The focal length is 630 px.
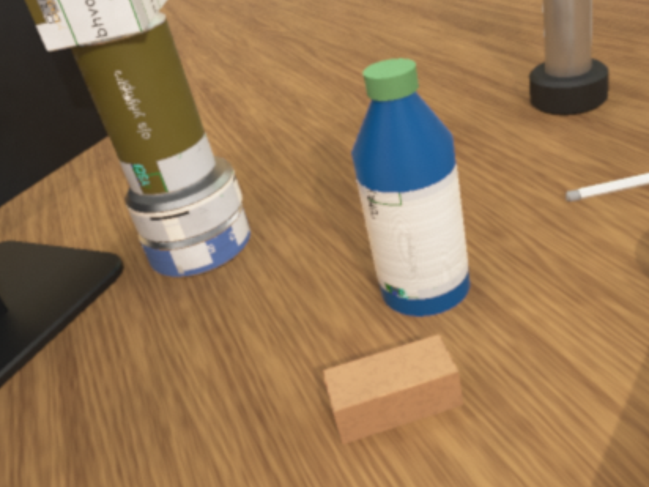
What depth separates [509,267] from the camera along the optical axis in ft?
1.403

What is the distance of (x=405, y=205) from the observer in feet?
1.180

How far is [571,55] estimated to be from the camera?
1.875 feet

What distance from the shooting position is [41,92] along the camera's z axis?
0.534m

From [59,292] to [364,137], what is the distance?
291 mm

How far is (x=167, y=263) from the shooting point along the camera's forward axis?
0.494 meters

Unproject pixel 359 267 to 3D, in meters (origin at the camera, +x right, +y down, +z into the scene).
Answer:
(0.027, 0.017, 0.465)

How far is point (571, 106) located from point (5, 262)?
0.535m

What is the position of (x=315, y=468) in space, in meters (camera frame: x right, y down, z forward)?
(-0.004, 0.116, 0.331)

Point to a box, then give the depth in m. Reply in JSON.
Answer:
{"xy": [393, 388], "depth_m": 0.327}

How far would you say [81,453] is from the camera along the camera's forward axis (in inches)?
14.87

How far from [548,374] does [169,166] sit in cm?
28.9

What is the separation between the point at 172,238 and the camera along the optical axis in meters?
0.473

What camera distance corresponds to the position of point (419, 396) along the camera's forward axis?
1.087 ft
